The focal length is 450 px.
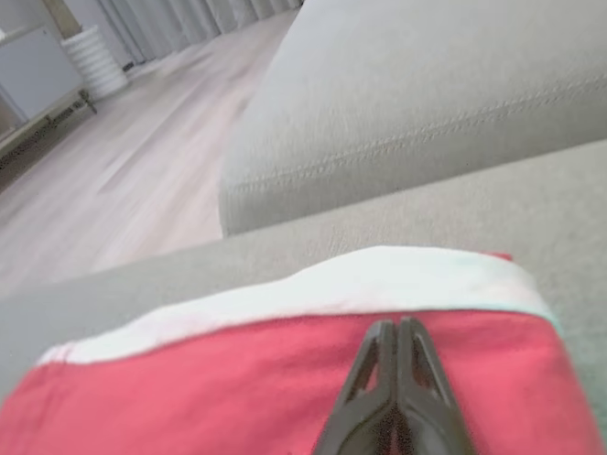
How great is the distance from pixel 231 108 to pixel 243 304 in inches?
75.82

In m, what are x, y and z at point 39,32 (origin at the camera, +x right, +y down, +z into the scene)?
(-1.300, -0.962, 2.674)

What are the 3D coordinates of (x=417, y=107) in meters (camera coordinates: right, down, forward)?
(0.100, -0.105, 0.403)

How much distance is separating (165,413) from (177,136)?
75.15 inches

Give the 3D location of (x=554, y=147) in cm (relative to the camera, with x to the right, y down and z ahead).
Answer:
(20.8, -6.9, 35.9)

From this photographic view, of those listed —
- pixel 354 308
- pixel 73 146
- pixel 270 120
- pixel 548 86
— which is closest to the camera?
pixel 354 308

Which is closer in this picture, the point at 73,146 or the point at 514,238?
the point at 514,238

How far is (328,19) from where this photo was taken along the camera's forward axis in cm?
72.2

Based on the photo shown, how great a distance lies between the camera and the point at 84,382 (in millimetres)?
134

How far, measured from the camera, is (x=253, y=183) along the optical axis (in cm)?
45.1

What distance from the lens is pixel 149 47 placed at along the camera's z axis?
3752mm

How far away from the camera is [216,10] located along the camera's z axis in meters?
3.523

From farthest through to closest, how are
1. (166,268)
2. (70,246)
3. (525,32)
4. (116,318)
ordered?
1. (70,246)
2. (525,32)
3. (166,268)
4. (116,318)

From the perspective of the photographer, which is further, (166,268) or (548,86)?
(548,86)

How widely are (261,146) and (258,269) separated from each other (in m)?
0.252

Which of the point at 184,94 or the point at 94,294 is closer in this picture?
the point at 94,294

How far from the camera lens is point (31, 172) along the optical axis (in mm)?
2382

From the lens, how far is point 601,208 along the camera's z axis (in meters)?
0.168

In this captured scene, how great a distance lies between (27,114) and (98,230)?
4.430 ft

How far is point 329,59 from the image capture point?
547mm

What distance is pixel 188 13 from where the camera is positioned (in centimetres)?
356.9

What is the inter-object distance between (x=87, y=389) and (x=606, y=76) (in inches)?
15.92

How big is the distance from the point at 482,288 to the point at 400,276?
0.020 meters
